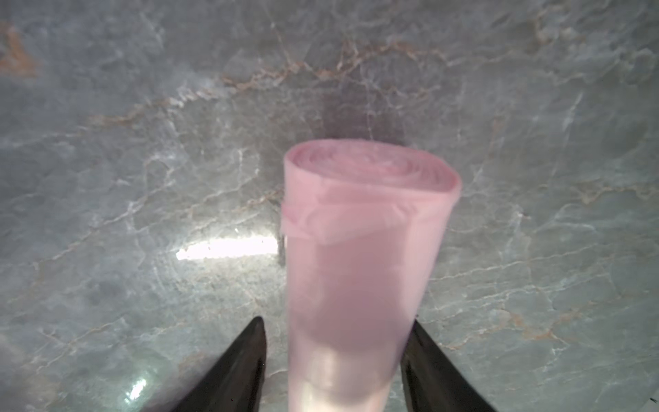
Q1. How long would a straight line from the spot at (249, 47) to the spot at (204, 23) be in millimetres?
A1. 14

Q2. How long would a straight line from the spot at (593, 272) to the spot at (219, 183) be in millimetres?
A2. 177

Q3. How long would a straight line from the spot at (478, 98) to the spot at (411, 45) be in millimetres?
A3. 29

